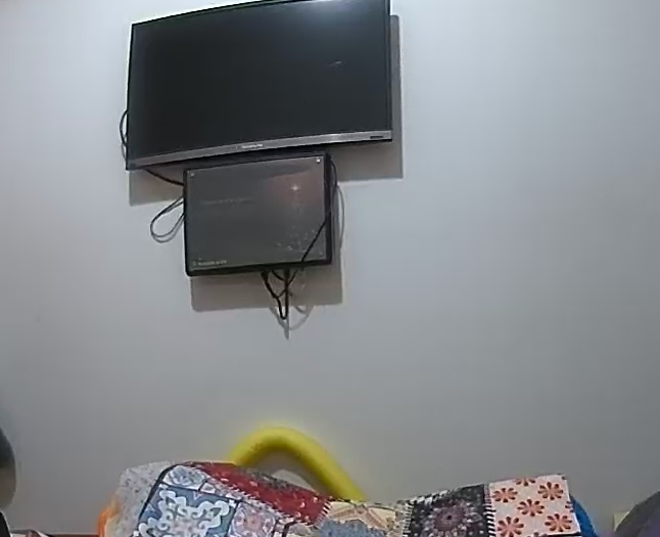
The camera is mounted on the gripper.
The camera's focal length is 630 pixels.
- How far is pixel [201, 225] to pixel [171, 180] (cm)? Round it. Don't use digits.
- Twenty centimetres
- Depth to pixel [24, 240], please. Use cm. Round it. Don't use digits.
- One hundred eighty centimetres
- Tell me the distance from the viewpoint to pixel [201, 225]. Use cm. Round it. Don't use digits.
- One hundred sixty-five centimetres
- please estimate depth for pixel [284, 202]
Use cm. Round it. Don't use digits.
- One hundred sixty-two centimetres
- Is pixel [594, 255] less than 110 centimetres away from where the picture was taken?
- No
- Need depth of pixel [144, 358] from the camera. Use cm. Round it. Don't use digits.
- One hundred seventy-four centimetres
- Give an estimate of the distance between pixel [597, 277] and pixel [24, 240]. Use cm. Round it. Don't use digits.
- One hundred sixty-seven centimetres
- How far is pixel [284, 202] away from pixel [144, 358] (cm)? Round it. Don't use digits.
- Fifty-nine centimetres
